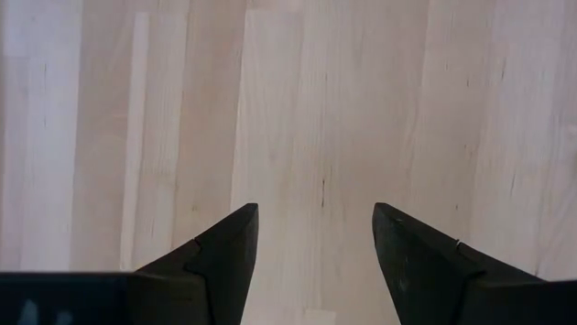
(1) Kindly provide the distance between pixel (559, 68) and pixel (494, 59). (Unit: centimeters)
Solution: 4.5 centimetres
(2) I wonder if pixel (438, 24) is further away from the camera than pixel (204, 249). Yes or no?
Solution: Yes
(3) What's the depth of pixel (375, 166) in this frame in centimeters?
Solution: 23.0 centimetres
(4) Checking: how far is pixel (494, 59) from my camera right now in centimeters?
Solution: 21.8 centimetres
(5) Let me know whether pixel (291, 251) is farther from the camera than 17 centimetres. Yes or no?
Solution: Yes
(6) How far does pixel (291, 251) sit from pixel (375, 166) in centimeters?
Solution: 9.5 centimetres
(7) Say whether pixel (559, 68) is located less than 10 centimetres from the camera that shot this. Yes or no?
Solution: No
